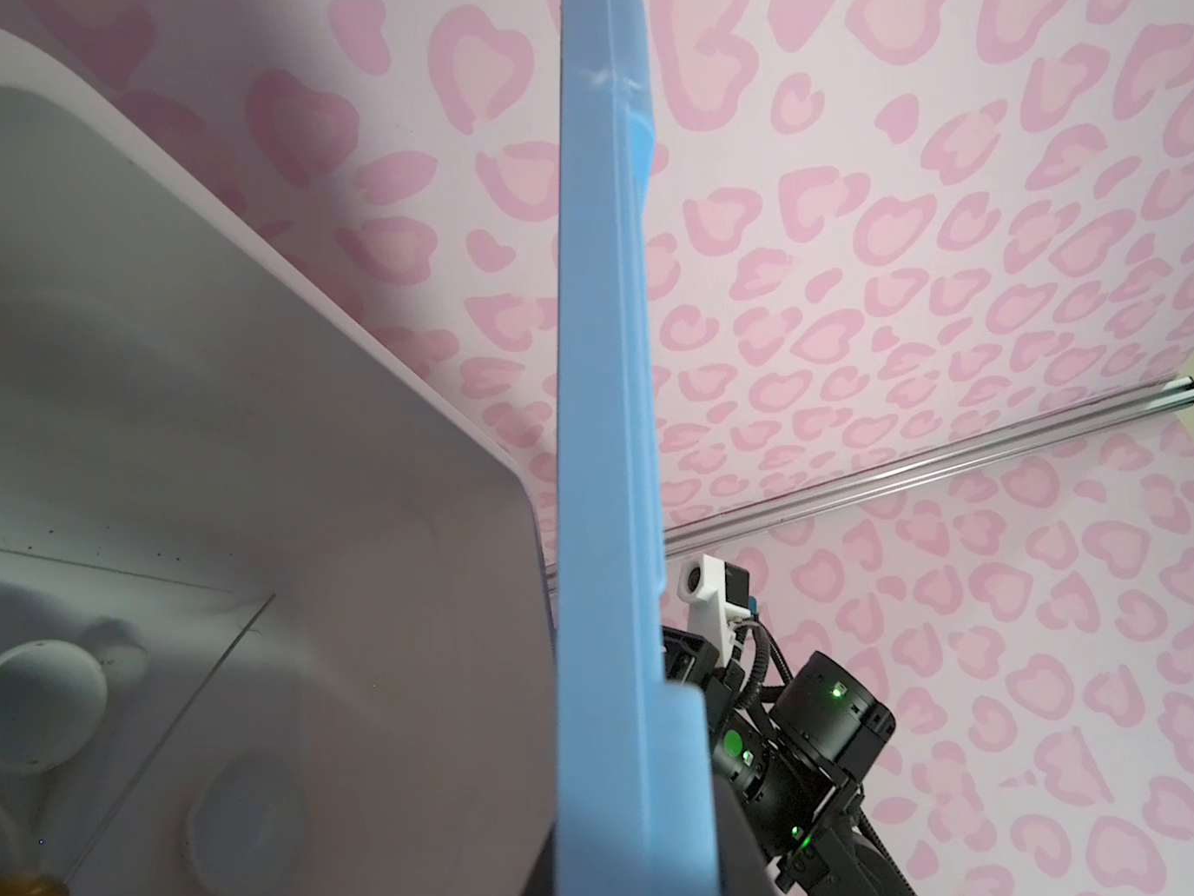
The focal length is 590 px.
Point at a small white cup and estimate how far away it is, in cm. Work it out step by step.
Location: (247, 823)
Opposite edges: (204, 793), (290, 864)
Apparent size = sqrt((290 - 204)^2 + (864 - 793)^2) = 112 px
Real size ≈ 6.0 cm
Depth = focal length * real size / apparent size = 590 * 6.0 / 112 = 31.6 cm
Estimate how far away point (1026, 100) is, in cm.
44.0
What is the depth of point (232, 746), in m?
0.326
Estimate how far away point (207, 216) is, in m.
0.179
